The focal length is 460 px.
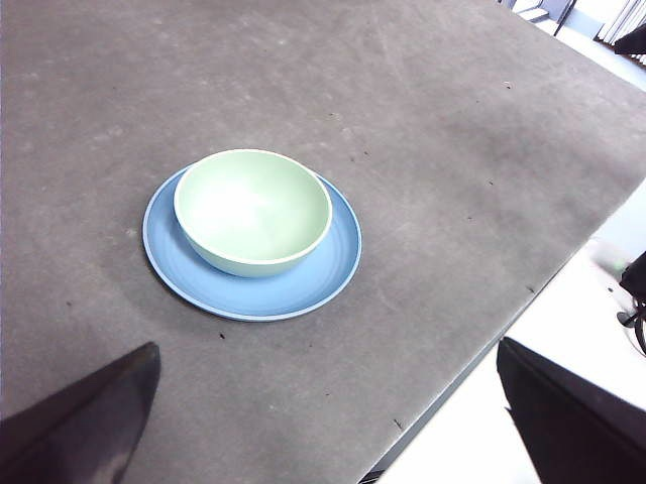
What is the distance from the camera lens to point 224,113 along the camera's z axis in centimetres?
56.3

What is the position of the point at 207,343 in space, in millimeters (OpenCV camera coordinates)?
(-101, 82, 374)

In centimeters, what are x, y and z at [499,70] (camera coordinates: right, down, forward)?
(28.9, -29.7, 79.2)

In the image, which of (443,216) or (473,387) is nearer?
(473,387)

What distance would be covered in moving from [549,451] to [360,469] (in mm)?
272

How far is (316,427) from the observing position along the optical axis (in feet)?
1.15

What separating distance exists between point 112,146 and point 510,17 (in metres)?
0.84

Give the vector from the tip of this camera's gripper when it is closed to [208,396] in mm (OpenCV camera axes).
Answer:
(-93, 87, 224)

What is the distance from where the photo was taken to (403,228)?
50.2cm

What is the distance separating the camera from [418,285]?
45.7 cm

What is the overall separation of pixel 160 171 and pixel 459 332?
0.34 m

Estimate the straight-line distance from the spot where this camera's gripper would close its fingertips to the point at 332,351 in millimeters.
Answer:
277

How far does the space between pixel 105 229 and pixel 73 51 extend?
0.29 meters

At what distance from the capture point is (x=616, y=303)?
0.50m

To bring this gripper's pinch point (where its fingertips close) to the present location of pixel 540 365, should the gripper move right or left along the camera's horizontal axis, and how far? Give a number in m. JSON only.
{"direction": "right", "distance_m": 0.046}

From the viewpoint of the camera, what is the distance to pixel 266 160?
0.46m

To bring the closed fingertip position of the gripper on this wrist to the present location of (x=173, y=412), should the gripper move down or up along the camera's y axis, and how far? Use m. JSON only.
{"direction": "down", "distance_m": 0.095}

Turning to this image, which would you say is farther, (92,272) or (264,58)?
(264,58)

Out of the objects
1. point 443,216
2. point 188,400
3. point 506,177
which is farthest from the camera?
point 506,177

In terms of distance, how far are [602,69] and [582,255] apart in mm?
548

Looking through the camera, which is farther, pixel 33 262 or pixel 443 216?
pixel 443 216

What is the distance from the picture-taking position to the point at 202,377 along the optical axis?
35.5 centimetres

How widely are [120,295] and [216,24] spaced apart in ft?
1.57

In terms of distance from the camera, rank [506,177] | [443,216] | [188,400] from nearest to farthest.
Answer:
[188,400] → [443,216] → [506,177]

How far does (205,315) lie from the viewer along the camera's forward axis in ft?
1.28

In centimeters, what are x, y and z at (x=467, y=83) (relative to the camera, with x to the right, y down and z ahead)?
(22.1, -25.7, 74.1)

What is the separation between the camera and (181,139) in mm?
519
